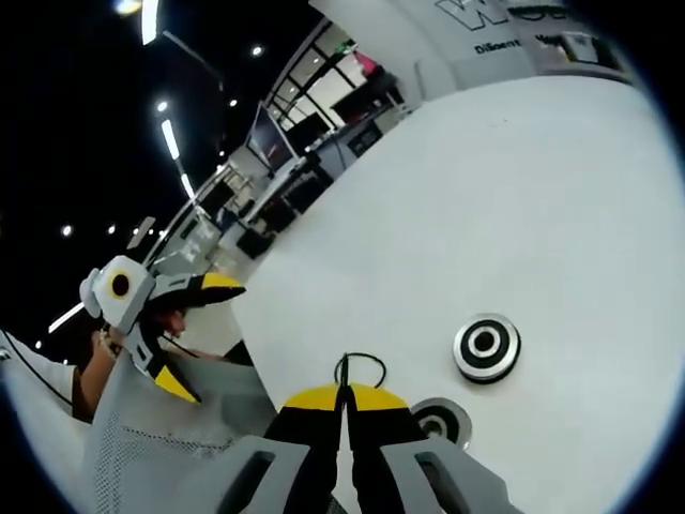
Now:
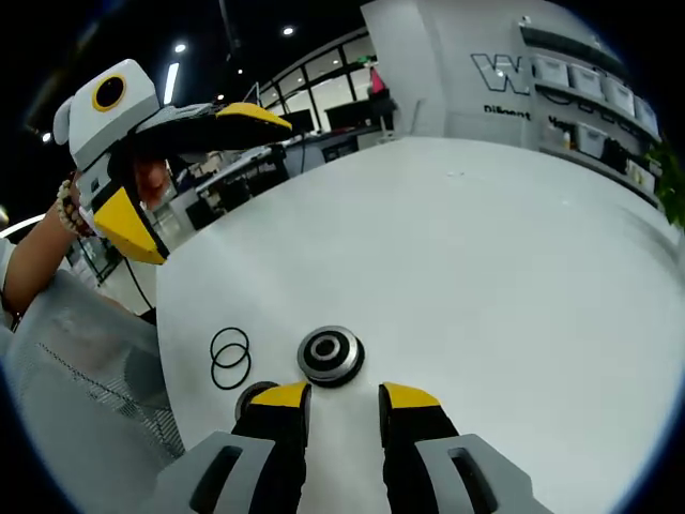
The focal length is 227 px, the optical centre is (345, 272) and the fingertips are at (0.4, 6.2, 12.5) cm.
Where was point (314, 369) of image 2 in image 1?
[480, 369]
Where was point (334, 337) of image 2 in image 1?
[491, 328]
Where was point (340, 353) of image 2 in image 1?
[503, 342]
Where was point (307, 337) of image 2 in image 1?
[459, 337]
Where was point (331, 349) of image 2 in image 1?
[491, 342]
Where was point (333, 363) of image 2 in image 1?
[499, 355]
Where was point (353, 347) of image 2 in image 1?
[512, 331]
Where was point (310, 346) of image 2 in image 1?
[467, 343]
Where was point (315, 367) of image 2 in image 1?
[481, 366]
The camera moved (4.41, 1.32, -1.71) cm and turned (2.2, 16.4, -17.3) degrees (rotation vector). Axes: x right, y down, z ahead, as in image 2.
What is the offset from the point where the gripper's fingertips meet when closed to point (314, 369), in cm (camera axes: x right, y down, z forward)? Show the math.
Same point in image 1: (480, 369)
Lens distortion: too large to triangulate
Depth ~ 13.2 cm
Right of the camera ~ -2.0 cm
Down from the camera ~ 6.1 cm
From the fingertips = (right, down, depth) - fingertips = (-2.0, 6.1, 13.2) - (0.4, 6.2, 12.5) = (-2.4, -0.1, 0.7) cm
Would closing now pinch that exact spot? maybe
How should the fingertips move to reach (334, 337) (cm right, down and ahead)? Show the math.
Same point in image 1: (491, 328)
Lens distortion: too large to triangulate
Depth ~ 14.5 cm
Right of the camera = (x - centre x) * depth / focal length = (334 - 345) * 14.5 / 227 = -0.7 cm
Down from the camera = (y - centre y) * depth / focal length = (337 - 272) * 14.5 / 227 = 4.2 cm
From the fingertips = (right, down, depth) - fingertips = (-0.7, 4.2, 14.5) - (0.4, 6.2, 12.5) = (-1.1, -2.0, 2.0) cm
Would closing now pinch that exact spot? no
